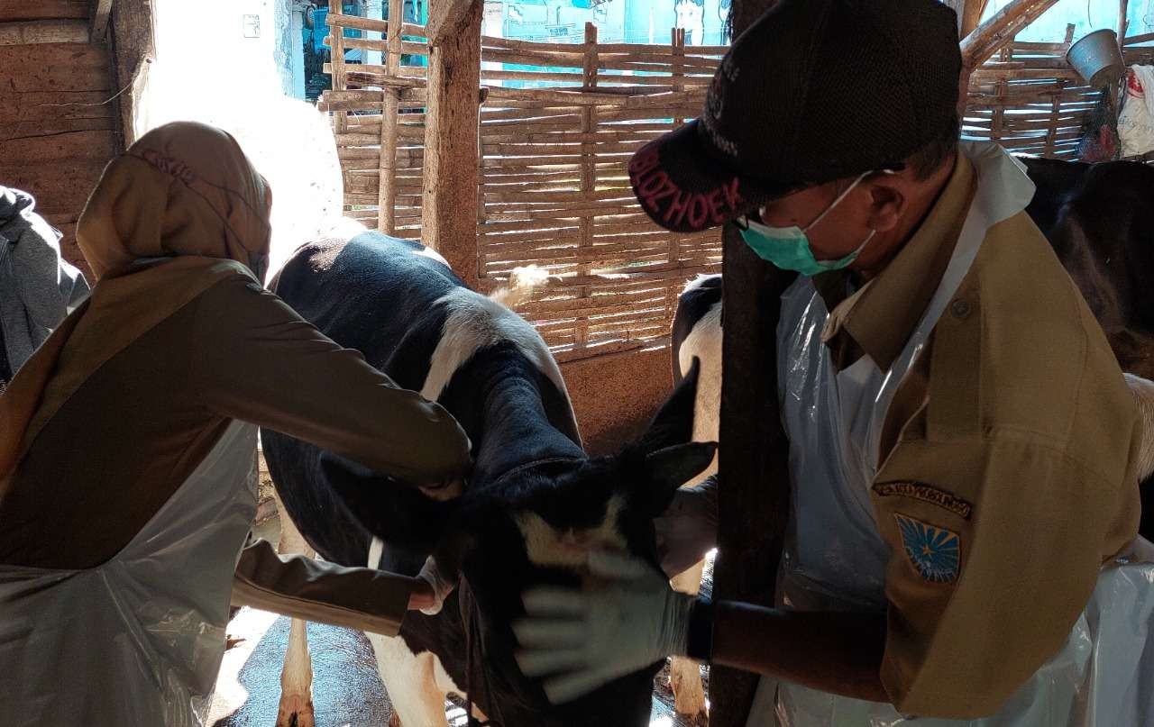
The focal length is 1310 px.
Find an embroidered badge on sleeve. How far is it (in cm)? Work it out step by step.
Location: (930, 549)
Edge pixels: (894, 513), (957, 578)
Size in pixels = √((957 − 894)² + (578 − 513)²) = 91 px
Actual size ≈ 9.0 cm
Distance = focal length × actual size ÷ size in pixels = 1310 × 9.0 ÷ 91 = 129.6 cm
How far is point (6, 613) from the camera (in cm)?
160.5
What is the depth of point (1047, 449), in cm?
128.1
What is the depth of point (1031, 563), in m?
1.291
